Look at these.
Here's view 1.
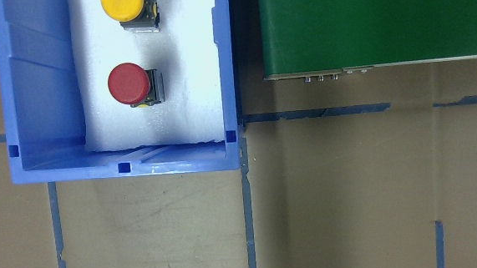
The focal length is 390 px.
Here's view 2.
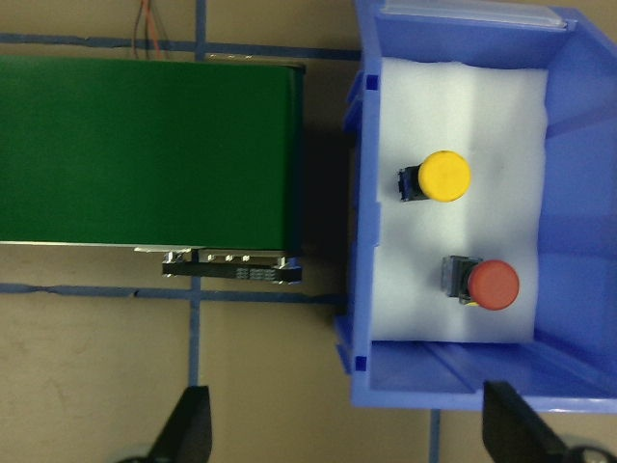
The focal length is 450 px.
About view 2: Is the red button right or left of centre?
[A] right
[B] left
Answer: A
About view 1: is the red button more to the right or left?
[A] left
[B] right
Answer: A
